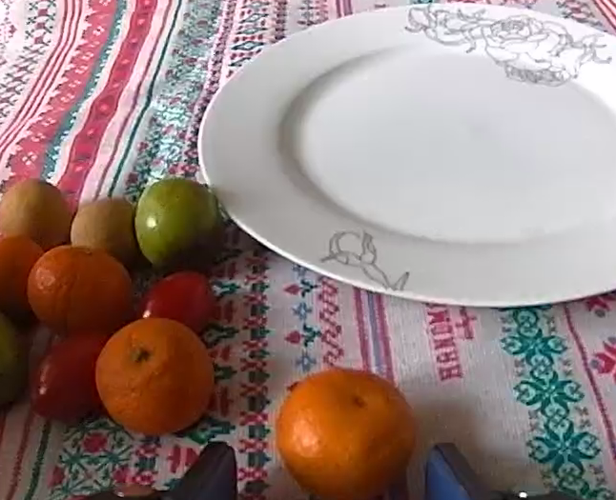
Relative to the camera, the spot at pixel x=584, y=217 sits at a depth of 0.228 m.
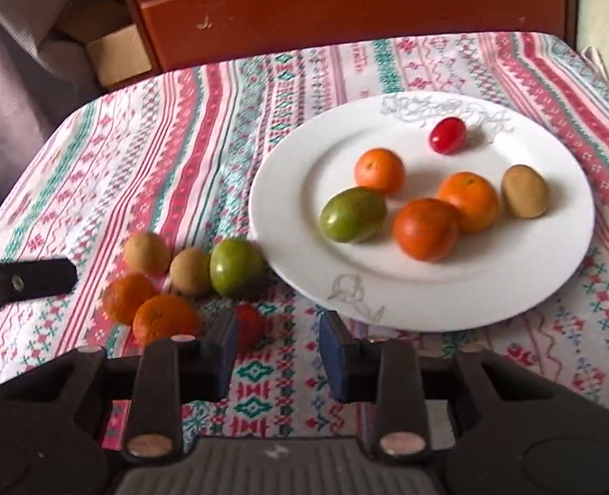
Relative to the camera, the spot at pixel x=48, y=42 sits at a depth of 0.463 m.
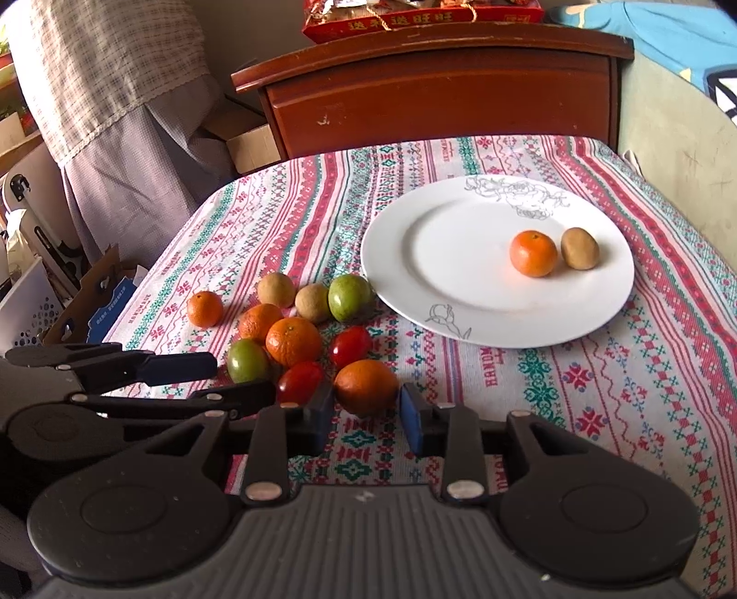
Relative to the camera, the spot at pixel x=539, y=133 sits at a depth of 0.347 m.
